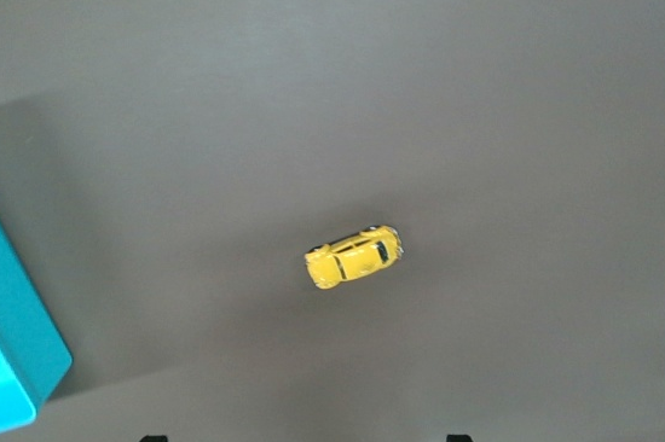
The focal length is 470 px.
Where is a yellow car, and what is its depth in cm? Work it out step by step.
Position in the image: (368, 251)
Opposite edges: (310, 273), (399, 239)
Apparent size = √((399 - 310)² + (273 - 239)²) = 95 px
Physical size ≈ 10.6 cm
Depth = focal length × physical size / apparent size = 470 × 10.6 / 95 = 52.4 cm
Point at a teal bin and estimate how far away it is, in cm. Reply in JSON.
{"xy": [9, 354], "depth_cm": 46.3}
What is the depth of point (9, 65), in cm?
46.1
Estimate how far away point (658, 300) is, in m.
0.59
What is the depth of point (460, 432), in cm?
64.0
